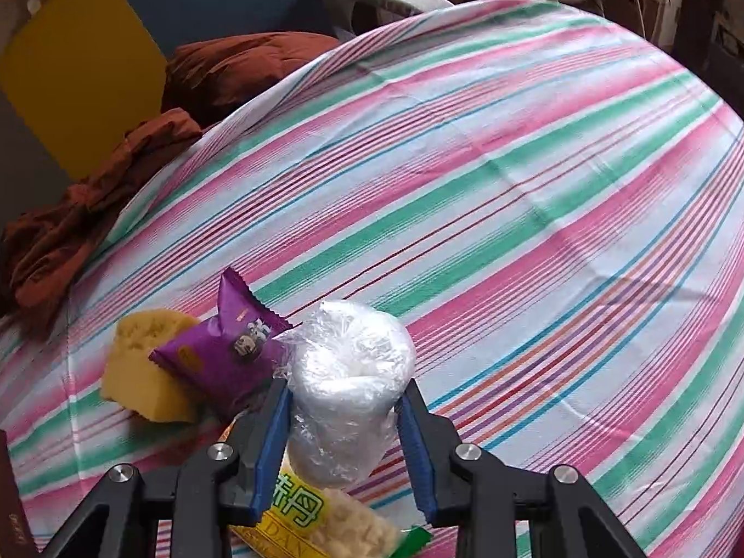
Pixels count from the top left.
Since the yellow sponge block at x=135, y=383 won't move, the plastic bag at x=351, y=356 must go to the left in the image to meet it.
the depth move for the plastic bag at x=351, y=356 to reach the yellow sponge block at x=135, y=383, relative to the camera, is farther
